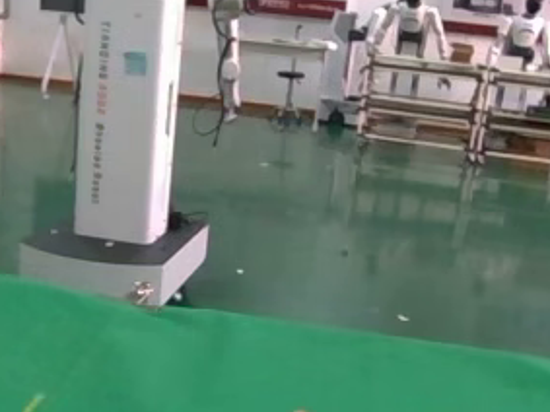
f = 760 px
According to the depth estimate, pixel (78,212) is 8.2 feet from the camera.
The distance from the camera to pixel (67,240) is 8.2 feet.
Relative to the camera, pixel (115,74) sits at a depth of 7.9 feet.
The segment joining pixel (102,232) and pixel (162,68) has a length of 1.9 feet.
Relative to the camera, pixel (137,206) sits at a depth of 8.1 feet.
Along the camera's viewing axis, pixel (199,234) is 8.9 feet out.
